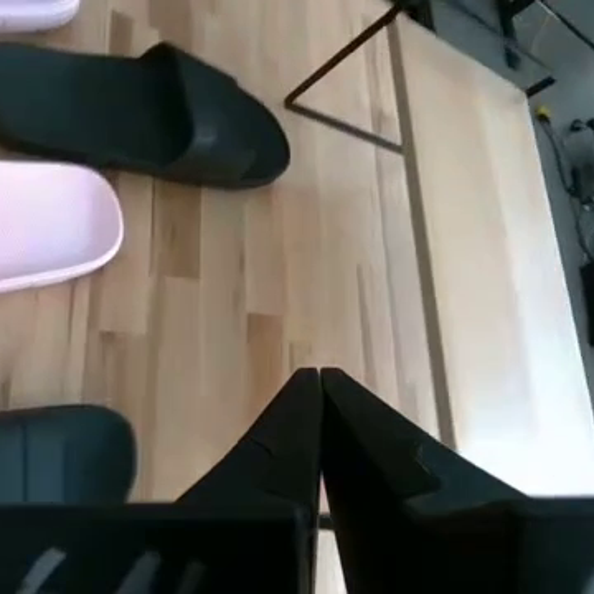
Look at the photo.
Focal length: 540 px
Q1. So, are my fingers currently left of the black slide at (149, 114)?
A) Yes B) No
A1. B

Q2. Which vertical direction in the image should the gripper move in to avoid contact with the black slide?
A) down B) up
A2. A

